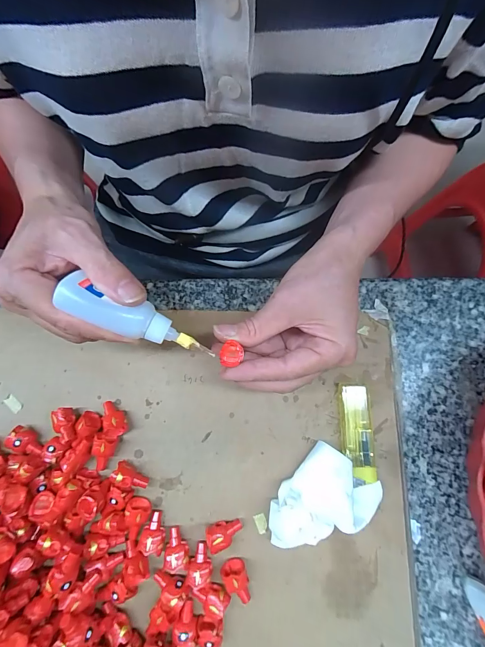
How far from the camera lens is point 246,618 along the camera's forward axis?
0.711ft

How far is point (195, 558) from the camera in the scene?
0.722 feet

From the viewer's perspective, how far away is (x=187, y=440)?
0.243 meters

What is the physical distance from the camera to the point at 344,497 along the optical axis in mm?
213

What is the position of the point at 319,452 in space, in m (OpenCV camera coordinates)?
(0.056, 0.094, 0.231)

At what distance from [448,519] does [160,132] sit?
342mm

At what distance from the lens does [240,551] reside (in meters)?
0.226

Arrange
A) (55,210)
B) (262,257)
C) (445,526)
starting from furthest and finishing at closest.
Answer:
(262,257)
(445,526)
(55,210)

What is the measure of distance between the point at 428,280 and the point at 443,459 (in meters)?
0.145

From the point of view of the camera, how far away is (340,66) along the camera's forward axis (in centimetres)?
16.9

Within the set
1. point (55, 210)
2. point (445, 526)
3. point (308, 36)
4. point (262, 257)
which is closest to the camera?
point (308, 36)

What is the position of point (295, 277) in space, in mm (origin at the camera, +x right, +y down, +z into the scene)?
(35, -30, 208)

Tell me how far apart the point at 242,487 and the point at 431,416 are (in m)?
0.157

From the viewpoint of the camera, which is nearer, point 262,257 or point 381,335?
point 381,335

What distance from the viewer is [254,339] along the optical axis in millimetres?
208

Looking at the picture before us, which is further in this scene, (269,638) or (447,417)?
(447,417)

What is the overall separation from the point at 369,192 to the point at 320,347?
0.143m

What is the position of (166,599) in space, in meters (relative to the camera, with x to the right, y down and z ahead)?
(-0.050, 0.180, 0.208)

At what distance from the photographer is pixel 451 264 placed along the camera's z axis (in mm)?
1021

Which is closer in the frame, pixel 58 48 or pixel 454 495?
pixel 58 48

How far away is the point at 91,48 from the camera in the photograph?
16.7 centimetres

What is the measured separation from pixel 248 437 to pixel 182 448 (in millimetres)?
50

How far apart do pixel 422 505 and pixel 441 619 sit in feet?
0.238
